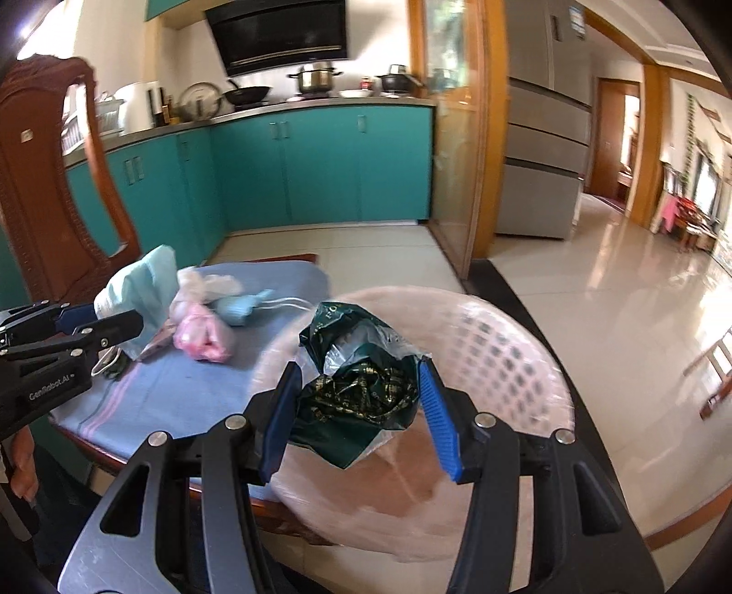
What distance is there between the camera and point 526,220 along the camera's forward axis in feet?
4.948

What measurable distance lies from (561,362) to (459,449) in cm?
101.9

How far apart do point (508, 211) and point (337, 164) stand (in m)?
1.044

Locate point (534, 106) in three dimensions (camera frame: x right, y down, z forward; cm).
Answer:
(96.7, -106.9, 108.2)

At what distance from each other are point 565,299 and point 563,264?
0.398 m

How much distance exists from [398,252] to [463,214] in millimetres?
417

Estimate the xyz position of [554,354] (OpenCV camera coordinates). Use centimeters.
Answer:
(70.0, 21.0, 83.4)

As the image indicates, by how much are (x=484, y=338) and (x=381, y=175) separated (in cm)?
143.0

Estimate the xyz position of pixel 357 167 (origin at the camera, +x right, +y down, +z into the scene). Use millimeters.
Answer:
(-26, -738, 1490)

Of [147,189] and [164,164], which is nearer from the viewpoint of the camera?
[147,189]

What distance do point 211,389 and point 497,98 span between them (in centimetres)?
134.4

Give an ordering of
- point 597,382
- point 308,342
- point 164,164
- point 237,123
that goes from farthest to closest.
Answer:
point 237,123 → point 164,164 → point 597,382 → point 308,342

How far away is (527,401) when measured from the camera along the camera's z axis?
24.4 cm

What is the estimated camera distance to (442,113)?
1.229 meters

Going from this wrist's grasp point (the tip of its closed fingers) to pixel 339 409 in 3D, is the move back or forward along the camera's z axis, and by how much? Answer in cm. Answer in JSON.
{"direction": "back", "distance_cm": 2.1}

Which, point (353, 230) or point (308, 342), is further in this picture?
point (353, 230)

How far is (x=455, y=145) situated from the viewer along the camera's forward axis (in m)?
1.135

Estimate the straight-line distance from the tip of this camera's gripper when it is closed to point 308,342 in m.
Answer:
0.030

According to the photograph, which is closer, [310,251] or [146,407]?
[146,407]

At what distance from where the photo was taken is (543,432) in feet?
0.623

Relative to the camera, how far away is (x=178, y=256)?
1107 mm

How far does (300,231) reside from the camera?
168.4cm

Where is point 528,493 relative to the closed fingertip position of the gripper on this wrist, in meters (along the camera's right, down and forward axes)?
(0.123, 0.110, 0.014)

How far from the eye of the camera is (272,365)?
9.33 inches

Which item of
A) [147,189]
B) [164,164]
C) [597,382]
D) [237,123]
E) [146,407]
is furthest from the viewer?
[237,123]

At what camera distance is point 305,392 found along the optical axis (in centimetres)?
11.0

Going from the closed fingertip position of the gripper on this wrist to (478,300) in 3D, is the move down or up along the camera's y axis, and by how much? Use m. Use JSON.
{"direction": "up", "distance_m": 0.032}
